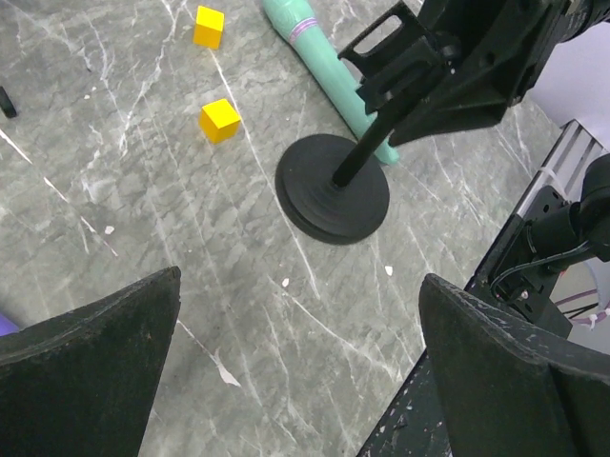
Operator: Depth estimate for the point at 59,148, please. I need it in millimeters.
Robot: 321
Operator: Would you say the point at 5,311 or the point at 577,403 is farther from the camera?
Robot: point at 5,311
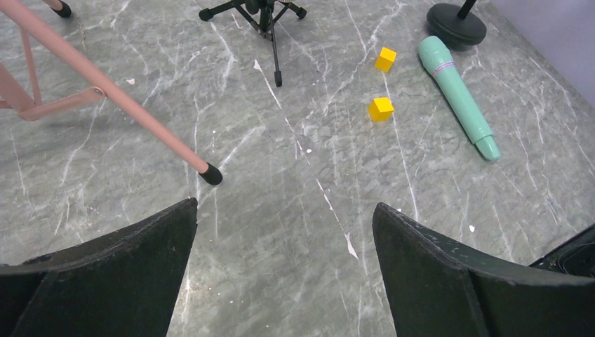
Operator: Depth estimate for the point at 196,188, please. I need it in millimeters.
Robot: 359
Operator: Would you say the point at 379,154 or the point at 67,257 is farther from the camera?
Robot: point at 379,154
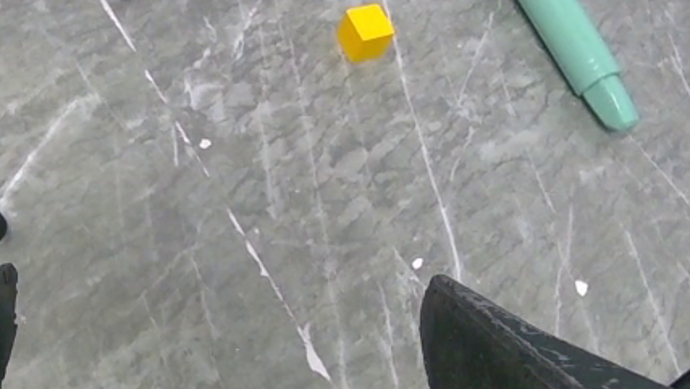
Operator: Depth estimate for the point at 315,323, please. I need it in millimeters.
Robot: 381
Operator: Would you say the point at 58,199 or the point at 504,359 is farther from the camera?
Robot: point at 58,199
